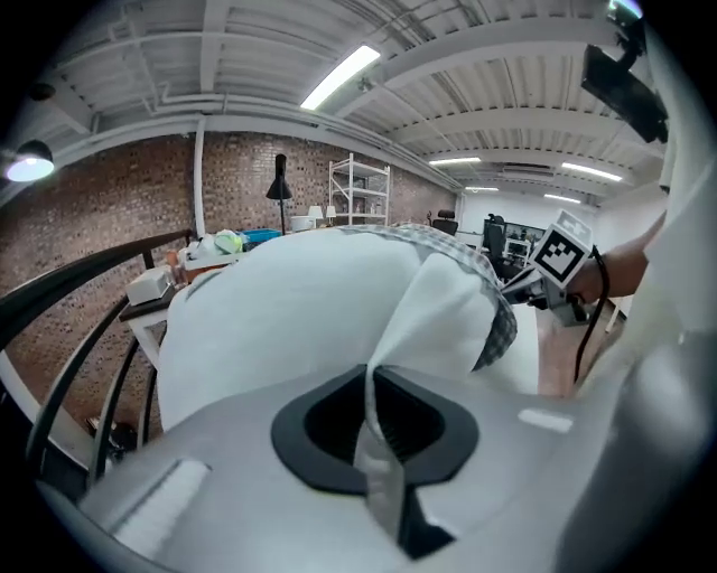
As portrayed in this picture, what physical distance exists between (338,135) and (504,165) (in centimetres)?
460.2

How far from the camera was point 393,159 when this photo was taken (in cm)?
364.3

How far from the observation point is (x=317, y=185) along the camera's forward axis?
2.77 meters

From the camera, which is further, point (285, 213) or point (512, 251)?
point (512, 251)

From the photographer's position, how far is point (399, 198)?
4.25 metres

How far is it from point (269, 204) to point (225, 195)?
67.6cm

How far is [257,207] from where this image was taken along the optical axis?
2242mm

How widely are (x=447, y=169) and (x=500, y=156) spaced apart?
2.04 metres

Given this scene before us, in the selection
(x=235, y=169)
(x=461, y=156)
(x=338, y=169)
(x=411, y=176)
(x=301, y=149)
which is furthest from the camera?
(x=411, y=176)

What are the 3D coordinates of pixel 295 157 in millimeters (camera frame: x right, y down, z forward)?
(-1141, -2112, 2339)

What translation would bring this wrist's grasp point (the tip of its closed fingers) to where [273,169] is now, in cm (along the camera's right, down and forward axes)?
(-142.4, -185.7, 209.4)

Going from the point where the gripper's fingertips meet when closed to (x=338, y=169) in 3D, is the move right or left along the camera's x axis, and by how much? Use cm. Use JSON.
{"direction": "left", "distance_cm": 45.9}

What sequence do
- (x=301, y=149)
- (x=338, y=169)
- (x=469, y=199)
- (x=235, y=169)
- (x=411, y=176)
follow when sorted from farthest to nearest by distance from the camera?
(x=469, y=199) > (x=411, y=176) > (x=338, y=169) > (x=301, y=149) > (x=235, y=169)

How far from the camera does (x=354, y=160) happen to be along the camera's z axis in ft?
10.11

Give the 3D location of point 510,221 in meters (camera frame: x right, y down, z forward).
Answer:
(4.834, -2.061, 4.383)

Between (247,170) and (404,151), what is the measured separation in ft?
10.61

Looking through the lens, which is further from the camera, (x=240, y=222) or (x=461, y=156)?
(x=461, y=156)

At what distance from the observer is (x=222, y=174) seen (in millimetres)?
1741

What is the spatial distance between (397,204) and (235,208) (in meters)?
3.69

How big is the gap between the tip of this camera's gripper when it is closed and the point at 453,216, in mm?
3715

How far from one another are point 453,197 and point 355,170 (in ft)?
17.81

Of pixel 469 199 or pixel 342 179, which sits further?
pixel 469 199

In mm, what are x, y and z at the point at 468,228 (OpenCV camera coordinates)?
(3758, -1953, 5357)

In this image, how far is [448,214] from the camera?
3.08 metres

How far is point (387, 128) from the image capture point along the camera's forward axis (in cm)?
286.9

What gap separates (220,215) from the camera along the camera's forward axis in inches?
75.45
